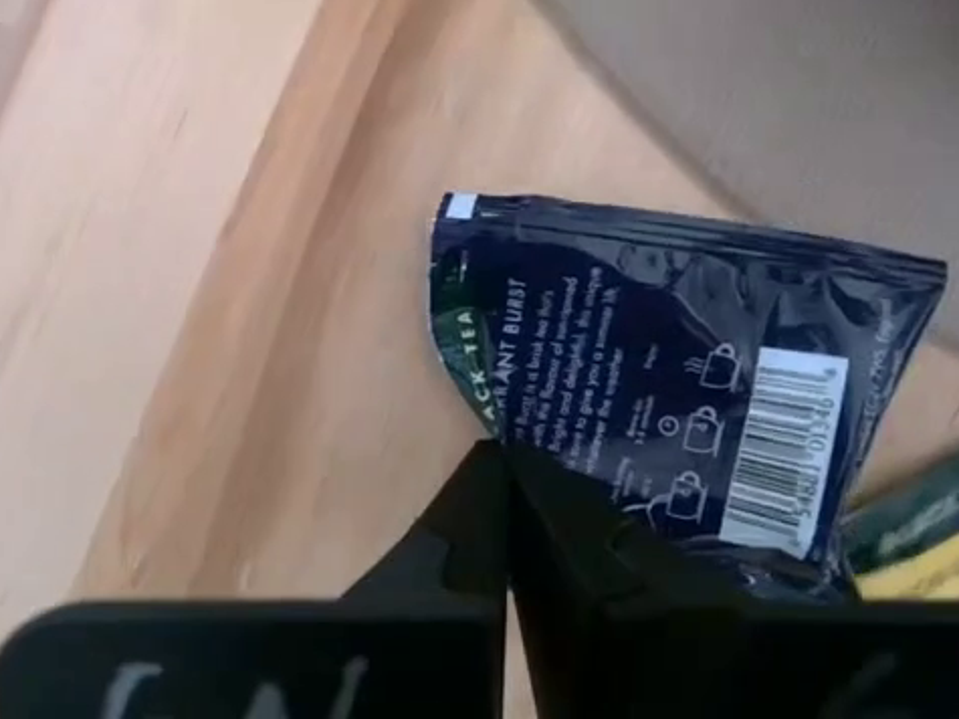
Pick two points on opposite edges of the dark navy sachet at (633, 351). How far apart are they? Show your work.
Actual size ≈ 6.7 cm
Opposite edges: (431, 295), (879, 420)
Apparent size = √((879 - 431)² + (420 - 295)²) = 465 px
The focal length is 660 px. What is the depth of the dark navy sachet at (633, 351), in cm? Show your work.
Depth = focal length × actual size / apparent size = 660 × 6.7 / 465 = 9.5 cm
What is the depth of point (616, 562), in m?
0.066
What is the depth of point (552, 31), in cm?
10.4
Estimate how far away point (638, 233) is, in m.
0.094
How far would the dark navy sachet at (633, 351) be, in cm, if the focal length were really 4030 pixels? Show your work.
Depth = focal length × actual size / apparent size = 4030 × 6.7 / 465 = 58.1 cm
